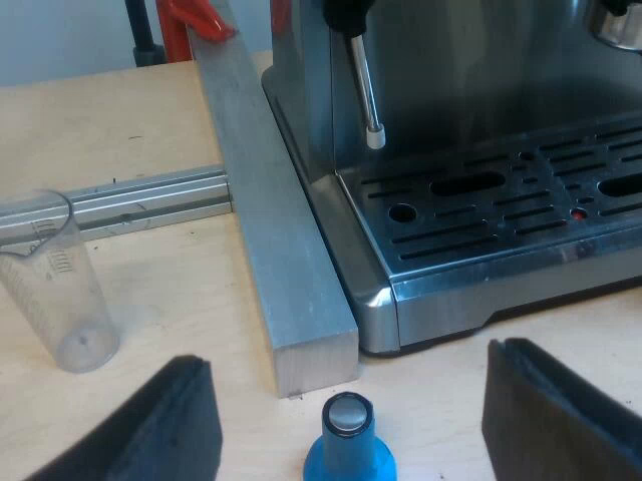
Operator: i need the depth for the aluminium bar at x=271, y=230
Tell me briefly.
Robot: 41.1 centimetres.
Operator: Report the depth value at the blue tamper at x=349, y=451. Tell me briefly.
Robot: Roughly 29.1 centimetres from the viewpoint.
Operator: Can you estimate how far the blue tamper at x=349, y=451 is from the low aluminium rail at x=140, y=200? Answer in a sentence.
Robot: It's about 28.5 centimetres.
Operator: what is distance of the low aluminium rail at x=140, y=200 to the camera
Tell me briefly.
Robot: Close to 48.4 centimetres.
